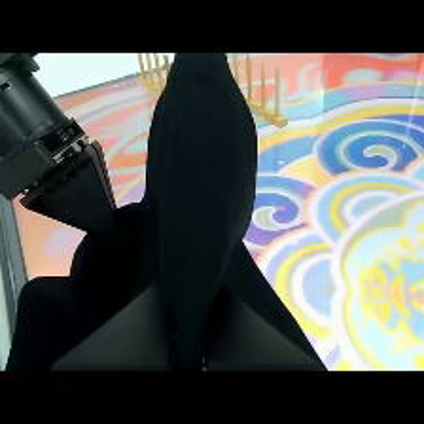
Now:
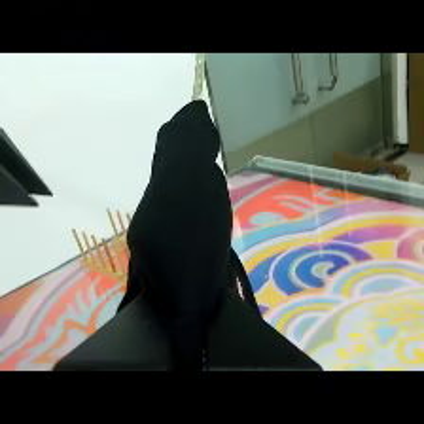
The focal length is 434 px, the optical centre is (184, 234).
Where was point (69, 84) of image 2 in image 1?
out of view
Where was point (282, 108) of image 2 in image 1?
out of view
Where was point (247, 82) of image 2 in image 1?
out of view
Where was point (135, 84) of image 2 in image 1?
out of view
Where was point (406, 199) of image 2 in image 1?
out of view
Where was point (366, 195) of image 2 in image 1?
out of view
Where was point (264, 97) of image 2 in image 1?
out of view
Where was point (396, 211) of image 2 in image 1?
out of view
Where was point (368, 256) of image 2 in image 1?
out of view
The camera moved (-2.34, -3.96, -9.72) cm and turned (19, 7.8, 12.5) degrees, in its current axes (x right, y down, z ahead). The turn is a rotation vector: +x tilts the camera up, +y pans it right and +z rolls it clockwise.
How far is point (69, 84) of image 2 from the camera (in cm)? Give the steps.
Match in image 1: out of view, so can't triangulate
Depth ≈ 104.5 cm
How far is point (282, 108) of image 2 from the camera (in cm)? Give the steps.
Match in image 1: out of view, so can't triangulate
Depth ≈ 207.0 cm
